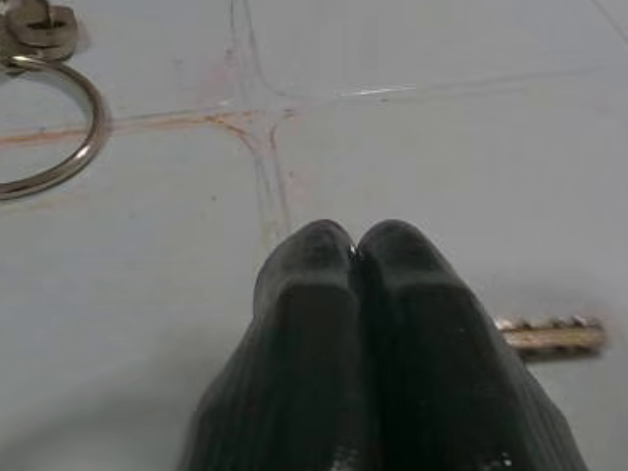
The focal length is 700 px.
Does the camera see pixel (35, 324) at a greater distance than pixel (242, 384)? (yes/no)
Yes.
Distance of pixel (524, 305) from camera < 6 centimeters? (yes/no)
No.
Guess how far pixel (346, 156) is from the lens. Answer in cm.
Approx. 14.8 centimeters.
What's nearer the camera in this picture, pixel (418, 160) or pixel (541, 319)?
Pixel (541, 319).
